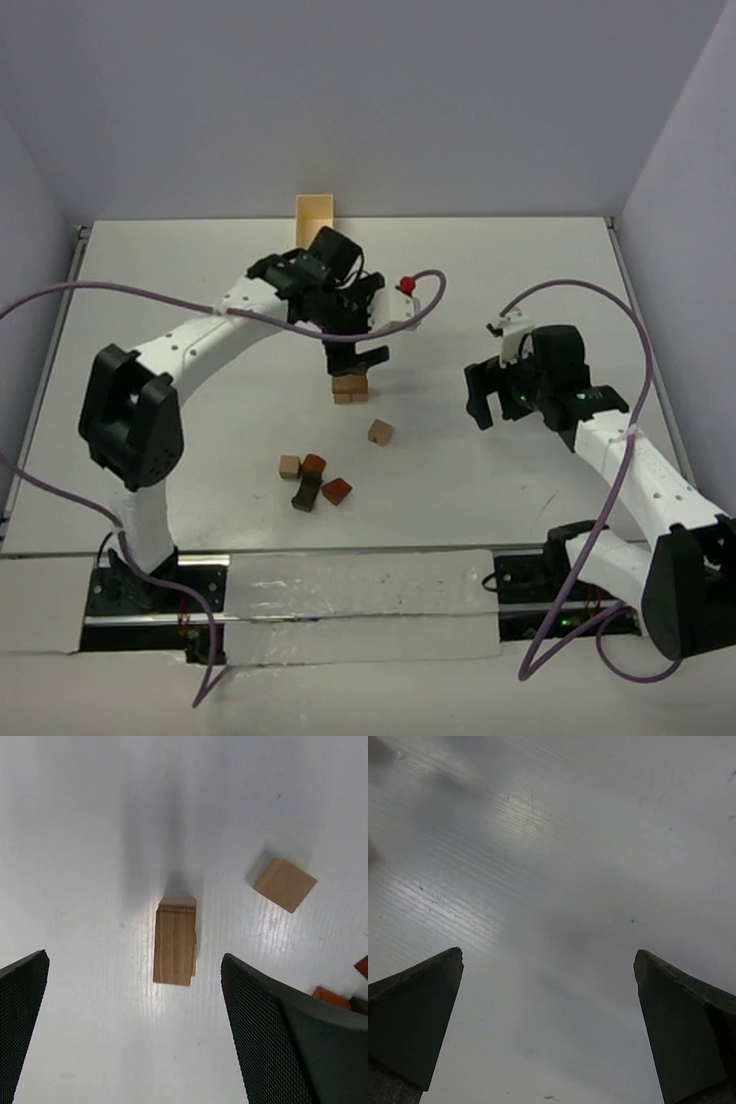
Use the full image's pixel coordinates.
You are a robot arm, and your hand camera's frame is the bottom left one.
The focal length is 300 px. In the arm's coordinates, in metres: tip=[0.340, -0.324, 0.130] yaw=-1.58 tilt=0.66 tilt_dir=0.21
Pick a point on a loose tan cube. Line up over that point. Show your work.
Loose tan cube: at (284, 885)
Spot straight below the gripper: (155, 920)
Offset right in the image ≈ 0.094 m
Offset up in the image ≈ 0.027 m
Image right, in the arm's axes = (cos(yaw), sin(yaw)) = (cos(-1.58), sin(-1.58)) = (-0.009, -1.000)
Image up, in the arm's axes = (-sin(yaw), cos(yaw)) = (1.000, -0.009)
Move = offset right · image right + offset up · image up = 0.094 · (-0.009, -1.000) + 0.027 · (1.000, -0.009) = (0.026, -0.094) m
Goal = tip + move = (0.340, -0.324) + (0.026, -0.094) = (0.366, -0.418) m
Distance to move = √(0.026² + (-0.094)²) = 0.098 m
Lined up already (within 0.02 m)? 0.098 ≥ 0.02, so no
